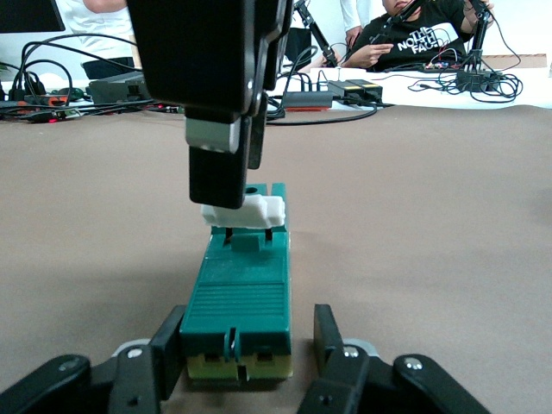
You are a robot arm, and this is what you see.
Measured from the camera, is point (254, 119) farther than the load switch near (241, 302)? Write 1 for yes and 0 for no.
1
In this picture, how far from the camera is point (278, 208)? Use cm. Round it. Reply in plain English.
The depth of point (278, 208) is 16 cm.
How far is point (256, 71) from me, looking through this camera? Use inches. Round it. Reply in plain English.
The camera sees point (256, 71) at a depth of 5 in.
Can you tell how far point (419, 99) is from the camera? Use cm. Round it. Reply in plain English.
Measured from the camera, point (419, 99) is 68 cm away.
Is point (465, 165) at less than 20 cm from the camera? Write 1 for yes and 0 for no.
0
